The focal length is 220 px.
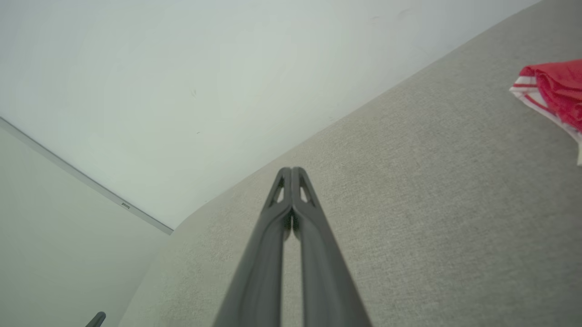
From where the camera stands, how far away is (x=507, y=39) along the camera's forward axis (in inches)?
11.54

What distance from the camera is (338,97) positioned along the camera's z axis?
1.997ft

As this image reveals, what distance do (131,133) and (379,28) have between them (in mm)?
848

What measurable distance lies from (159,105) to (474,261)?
0.81m

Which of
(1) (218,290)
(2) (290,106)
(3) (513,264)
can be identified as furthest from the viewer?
(2) (290,106)

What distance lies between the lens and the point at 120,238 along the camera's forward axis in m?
0.99

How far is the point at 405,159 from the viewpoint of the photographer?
0.26 metres

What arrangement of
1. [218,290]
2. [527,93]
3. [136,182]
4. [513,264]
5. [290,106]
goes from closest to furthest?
[513,264] → [527,93] → [218,290] → [290,106] → [136,182]

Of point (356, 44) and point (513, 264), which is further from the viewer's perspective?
point (356, 44)

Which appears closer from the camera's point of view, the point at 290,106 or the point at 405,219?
the point at 405,219

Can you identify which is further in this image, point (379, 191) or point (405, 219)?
point (379, 191)

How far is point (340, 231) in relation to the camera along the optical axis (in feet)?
0.82

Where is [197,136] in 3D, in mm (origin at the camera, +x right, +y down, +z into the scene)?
(-314, -83, 747)

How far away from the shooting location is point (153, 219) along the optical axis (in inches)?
42.95

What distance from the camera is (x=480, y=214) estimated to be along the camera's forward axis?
0.17m

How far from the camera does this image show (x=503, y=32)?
12.22 inches

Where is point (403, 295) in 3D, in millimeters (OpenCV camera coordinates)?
(90, 108, 174)

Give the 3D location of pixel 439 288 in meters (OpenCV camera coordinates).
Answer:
(0.112, 0.096, 0.162)

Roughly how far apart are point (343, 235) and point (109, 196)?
3.856 ft

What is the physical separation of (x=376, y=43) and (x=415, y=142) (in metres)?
0.36

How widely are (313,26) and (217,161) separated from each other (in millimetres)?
528

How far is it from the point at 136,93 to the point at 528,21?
909mm

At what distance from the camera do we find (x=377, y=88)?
582 millimetres
